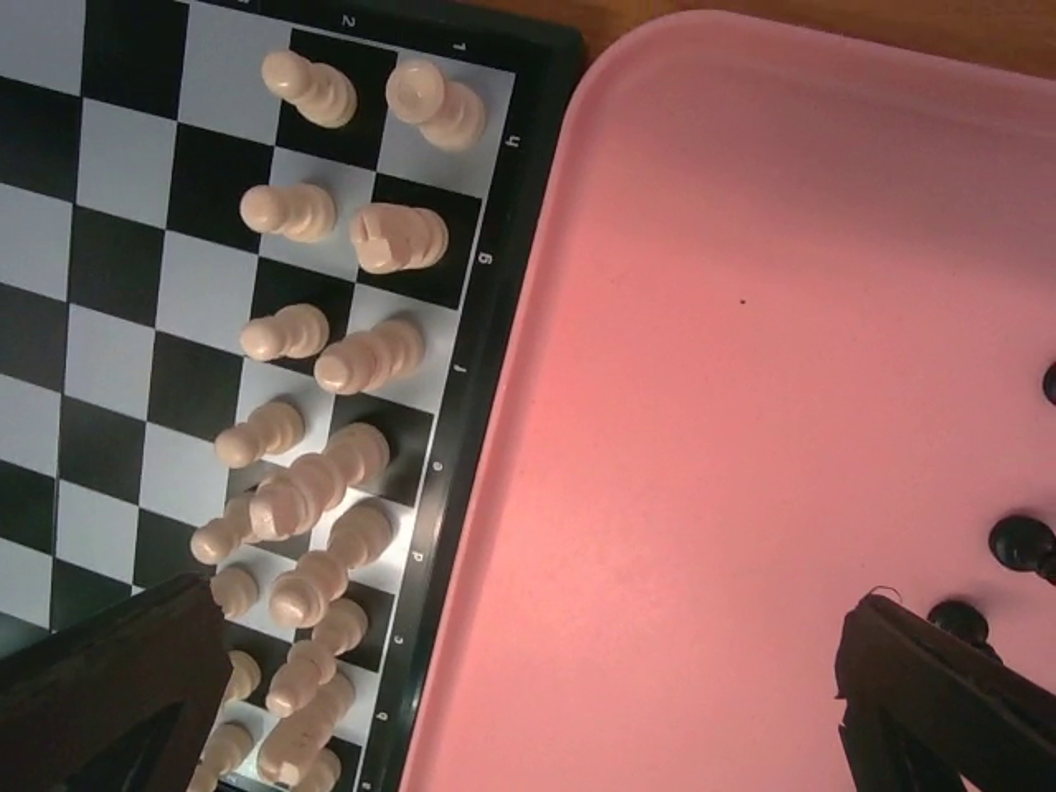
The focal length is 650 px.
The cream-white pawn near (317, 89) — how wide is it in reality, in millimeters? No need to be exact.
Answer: around 13 millimeters
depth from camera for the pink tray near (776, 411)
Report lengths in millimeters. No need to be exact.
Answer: around 188 millimeters
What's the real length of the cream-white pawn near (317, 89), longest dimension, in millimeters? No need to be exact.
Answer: around 28 millimeters
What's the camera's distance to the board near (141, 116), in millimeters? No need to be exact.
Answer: around 189 millimeters
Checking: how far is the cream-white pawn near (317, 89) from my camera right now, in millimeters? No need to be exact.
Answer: around 160 millimeters
